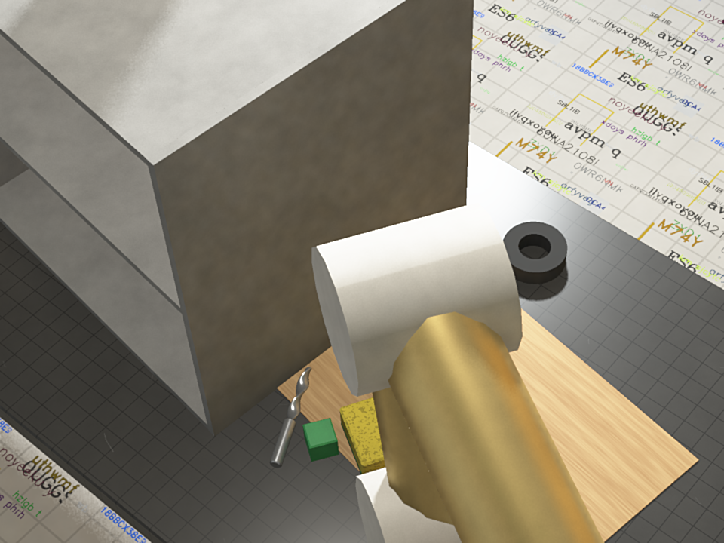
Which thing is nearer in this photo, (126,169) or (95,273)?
(126,169)

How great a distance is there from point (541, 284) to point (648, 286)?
10.2cm

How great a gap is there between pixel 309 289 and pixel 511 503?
0.465m

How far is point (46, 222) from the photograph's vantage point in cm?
144.9

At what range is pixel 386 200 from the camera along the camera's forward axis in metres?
1.262

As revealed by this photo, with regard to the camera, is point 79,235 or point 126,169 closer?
point 126,169

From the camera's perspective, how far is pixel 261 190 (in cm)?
111.8

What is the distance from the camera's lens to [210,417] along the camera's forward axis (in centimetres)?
127.3

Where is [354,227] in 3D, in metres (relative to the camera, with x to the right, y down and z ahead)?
(-0.007, -0.039, 1.251)

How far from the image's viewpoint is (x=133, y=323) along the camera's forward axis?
1.368 metres

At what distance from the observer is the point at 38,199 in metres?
1.468

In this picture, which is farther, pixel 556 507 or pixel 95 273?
pixel 95 273

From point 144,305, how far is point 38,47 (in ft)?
1.183

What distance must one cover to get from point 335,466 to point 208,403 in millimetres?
127

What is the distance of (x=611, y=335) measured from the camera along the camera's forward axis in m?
1.350

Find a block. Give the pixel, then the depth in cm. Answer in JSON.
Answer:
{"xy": [320, 440], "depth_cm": 126.0}

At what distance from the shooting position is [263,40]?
108.1cm

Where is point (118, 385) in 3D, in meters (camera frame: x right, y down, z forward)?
(-0.227, 0.106, 1.336)
